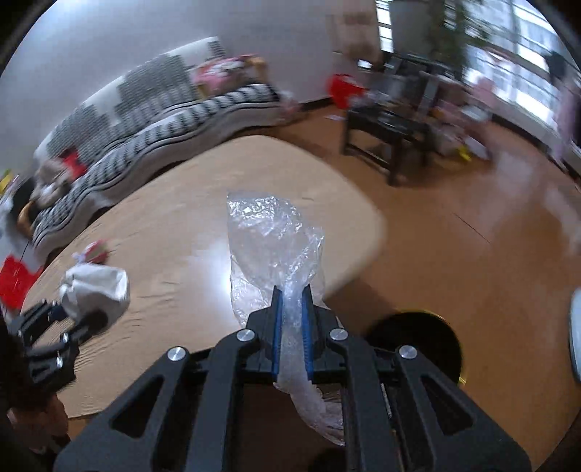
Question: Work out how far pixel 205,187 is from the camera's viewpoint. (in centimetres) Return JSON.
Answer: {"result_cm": 43.5}

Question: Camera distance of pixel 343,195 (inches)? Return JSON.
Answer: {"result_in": 13.5}

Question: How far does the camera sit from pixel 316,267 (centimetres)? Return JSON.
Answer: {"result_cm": 12.2}

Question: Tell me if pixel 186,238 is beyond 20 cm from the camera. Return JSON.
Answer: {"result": true}

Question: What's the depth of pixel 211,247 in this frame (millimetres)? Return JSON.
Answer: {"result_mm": 319}

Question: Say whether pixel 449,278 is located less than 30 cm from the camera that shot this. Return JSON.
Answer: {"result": false}

